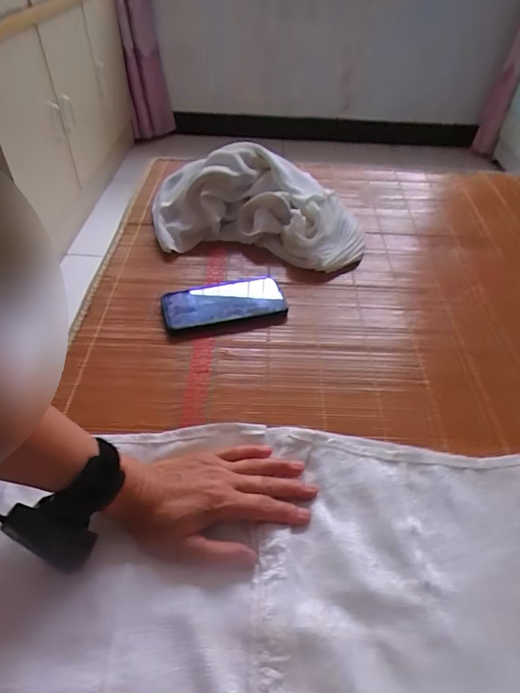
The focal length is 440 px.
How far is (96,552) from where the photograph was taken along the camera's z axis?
14.53 inches

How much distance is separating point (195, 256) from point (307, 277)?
176 millimetres

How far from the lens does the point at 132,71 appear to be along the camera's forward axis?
78.11 inches

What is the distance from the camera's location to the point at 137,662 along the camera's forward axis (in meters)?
0.320

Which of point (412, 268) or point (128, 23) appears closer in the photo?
point (412, 268)

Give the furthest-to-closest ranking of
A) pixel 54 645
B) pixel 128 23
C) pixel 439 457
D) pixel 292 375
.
pixel 128 23
pixel 292 375
pixel 439 457
pixel 54 645

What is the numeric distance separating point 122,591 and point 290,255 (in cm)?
49.0

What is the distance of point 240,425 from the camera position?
46.5 cm

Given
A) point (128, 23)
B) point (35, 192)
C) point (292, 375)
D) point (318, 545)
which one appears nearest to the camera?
point (318, 545)

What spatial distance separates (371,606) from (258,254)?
19.65 inches

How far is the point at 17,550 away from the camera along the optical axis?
367 mm

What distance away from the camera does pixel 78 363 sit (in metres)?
0.524

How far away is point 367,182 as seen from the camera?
0.895 metres

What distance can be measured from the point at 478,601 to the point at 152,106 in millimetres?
2265

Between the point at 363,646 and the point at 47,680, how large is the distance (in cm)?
22.8

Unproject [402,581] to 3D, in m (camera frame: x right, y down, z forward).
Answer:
(0.117, 0.194, 0.365)

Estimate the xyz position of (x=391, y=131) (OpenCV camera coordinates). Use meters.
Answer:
(0.698, -1.137, 2.342)

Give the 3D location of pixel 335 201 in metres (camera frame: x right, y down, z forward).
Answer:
(0.132, -0.254, 0.776)

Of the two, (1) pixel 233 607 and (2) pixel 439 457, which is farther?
(2) pixel 439 457

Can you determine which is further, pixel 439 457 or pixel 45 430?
pixel 439 457

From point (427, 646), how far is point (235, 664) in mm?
145

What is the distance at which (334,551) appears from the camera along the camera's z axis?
1.256ft

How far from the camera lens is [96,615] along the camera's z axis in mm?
340
